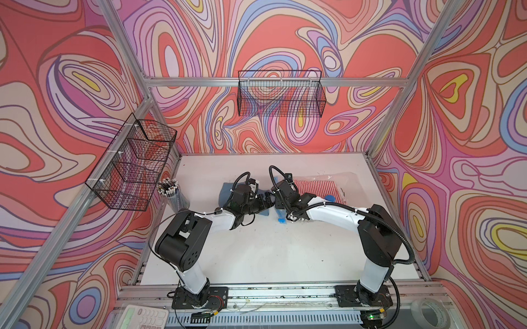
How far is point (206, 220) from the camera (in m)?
0.507
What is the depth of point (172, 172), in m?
1.195
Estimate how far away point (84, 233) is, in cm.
63.5
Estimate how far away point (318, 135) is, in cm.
116.6
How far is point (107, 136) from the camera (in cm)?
71.4
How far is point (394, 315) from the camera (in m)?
0.702
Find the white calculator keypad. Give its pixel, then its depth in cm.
(133, 314), 69.1 cm
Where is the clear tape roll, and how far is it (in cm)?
(428, 313), 72.2 cm
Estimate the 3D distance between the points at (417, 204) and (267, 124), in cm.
80.7
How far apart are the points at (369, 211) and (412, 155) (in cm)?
58.2
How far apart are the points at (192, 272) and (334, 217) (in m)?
0.423
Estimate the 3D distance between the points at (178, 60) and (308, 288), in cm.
107.6
